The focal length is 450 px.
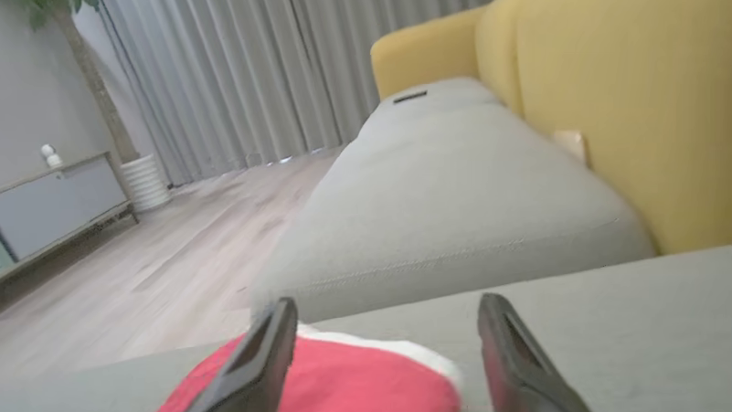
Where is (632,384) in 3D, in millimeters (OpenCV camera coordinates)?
(154, 102, 241)

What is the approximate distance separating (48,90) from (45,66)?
0.571ft

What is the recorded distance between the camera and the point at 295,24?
364.9 cm

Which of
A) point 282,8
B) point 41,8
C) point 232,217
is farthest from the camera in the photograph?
point 282,8

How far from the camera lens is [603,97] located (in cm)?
72.8

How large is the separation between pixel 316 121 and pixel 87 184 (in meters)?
1.769

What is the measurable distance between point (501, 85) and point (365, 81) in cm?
210.5

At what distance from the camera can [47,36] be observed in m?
3.241

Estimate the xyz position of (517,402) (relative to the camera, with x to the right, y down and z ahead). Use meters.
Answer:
(0.027, 0.035, 0.077)

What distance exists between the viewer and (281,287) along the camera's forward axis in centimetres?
62.8

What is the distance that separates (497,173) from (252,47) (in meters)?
3.393

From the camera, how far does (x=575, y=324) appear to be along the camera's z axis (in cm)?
31.1

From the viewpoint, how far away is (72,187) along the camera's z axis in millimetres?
2620

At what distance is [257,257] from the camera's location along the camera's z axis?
5.887ft

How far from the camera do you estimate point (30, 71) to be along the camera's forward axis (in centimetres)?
300.7

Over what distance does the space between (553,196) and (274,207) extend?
1.997 meters

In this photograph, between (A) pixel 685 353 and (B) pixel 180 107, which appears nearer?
(A) pixel 685 353

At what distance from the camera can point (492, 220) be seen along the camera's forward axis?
1.974 feet

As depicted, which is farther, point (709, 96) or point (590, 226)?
point (590, 226)

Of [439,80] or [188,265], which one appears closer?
[188,265]

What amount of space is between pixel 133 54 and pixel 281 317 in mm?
4407

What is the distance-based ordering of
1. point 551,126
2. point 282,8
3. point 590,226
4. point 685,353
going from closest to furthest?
point 685,353
point 590,226
point 551,126
point 282,8

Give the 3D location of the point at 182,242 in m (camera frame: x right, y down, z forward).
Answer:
(-0.939, 0.190, 2.327)
